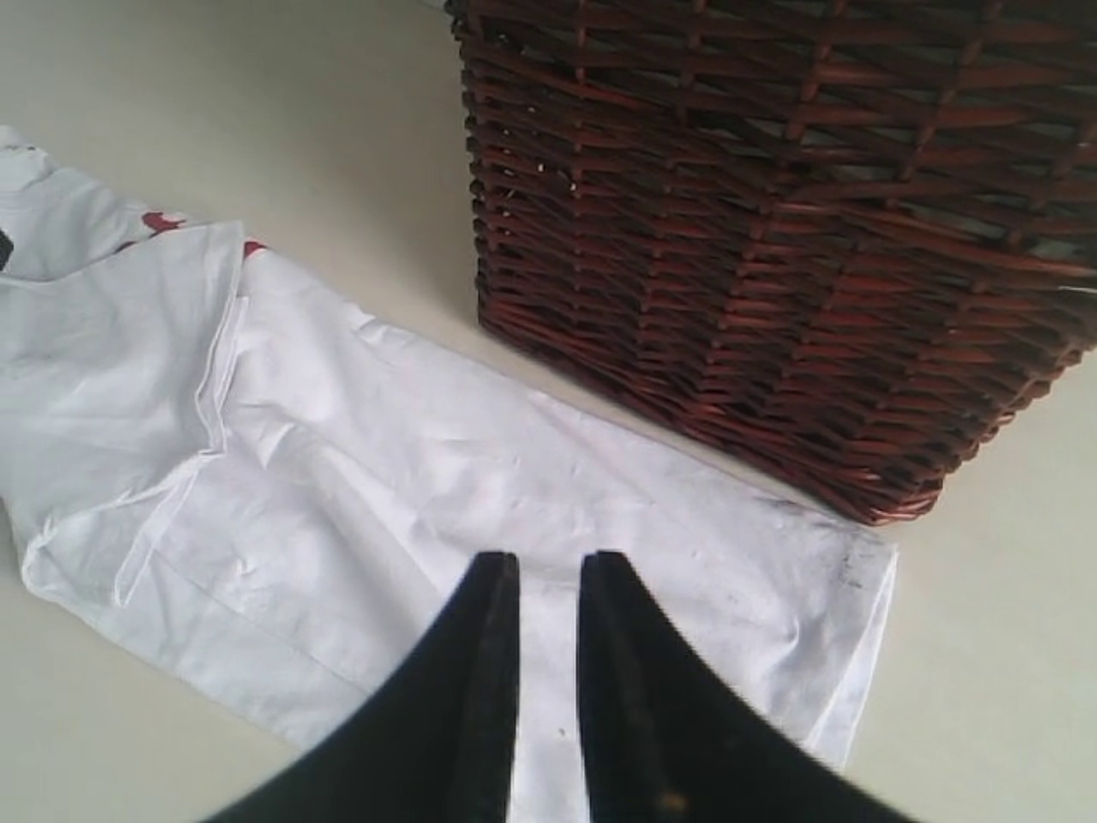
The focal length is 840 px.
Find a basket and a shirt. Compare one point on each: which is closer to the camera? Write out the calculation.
Basket: at (789, 223), depth ≈ 32.0 cm
Shirt: at (343, 446), depth ≈ 46.9 cm
Depths: 32.0 < 46.9
Closer: basket
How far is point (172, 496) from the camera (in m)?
0.449
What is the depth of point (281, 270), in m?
0.545
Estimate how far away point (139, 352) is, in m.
0.504
